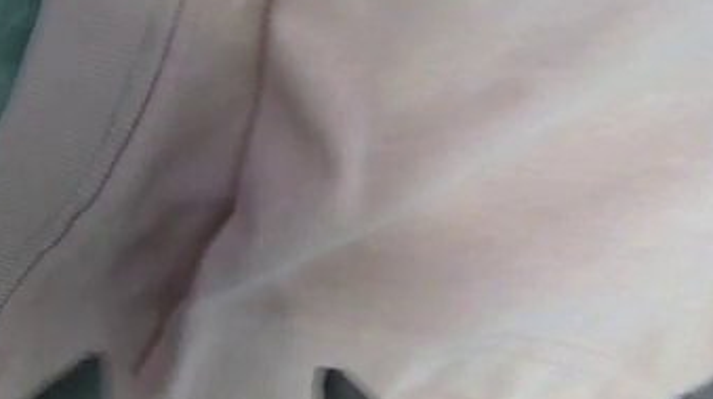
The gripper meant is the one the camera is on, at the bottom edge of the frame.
Input: what sideways move puts the gripper in line with the cloth seen at [482, 95]? No need to be exact.
Output: 5cm right
Input: Suppose you drive the end effector forward by 9cm. Would you still come up short of the cloth seen at [482, 95]?
Output: No
